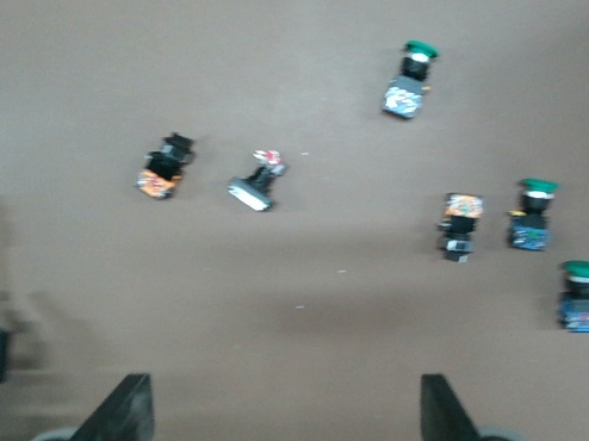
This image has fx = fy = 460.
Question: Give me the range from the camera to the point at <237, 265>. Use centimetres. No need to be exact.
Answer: Approx. 56 cm

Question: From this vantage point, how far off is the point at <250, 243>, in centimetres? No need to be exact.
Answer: Approx. 56 cm

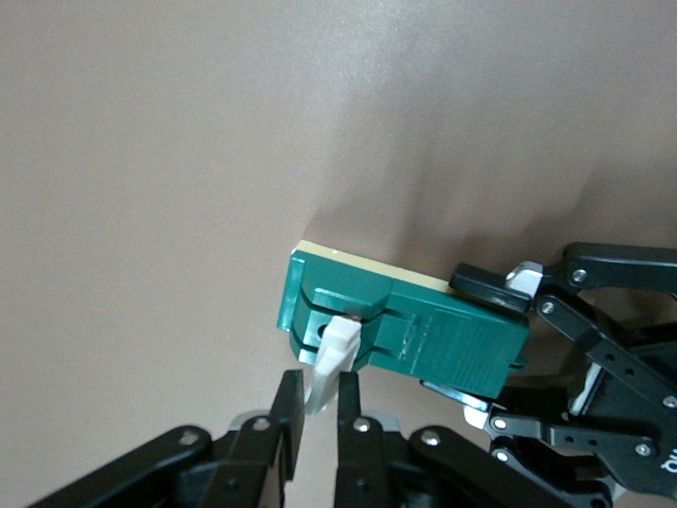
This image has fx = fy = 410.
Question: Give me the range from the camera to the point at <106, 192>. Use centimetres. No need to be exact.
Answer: Approx. 23 cm

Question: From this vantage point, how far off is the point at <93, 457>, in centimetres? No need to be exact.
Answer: Approx. 30 cm

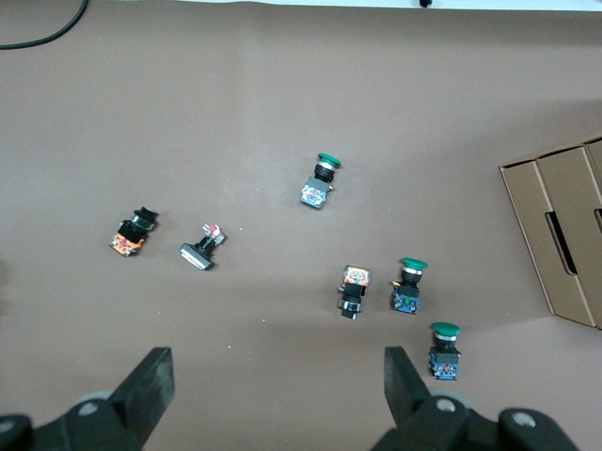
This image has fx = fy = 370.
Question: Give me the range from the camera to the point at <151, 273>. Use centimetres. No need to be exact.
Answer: Approx. 57 cm

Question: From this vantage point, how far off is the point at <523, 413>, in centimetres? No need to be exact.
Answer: Approx. 10 cm

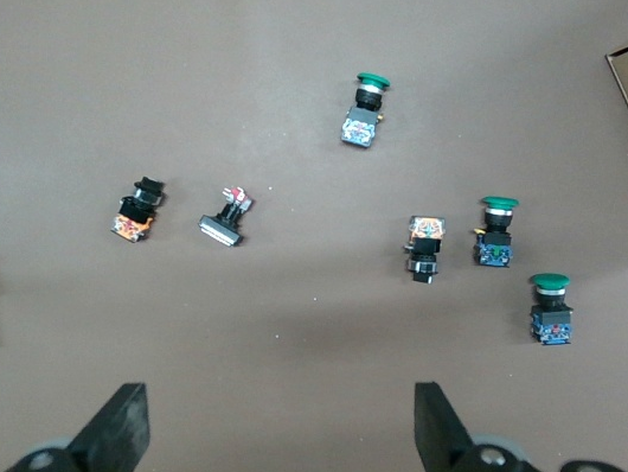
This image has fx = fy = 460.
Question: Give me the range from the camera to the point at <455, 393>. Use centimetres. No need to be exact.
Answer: Approx. 57 cm

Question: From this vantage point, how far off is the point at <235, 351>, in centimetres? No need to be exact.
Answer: Approx. 58 cm

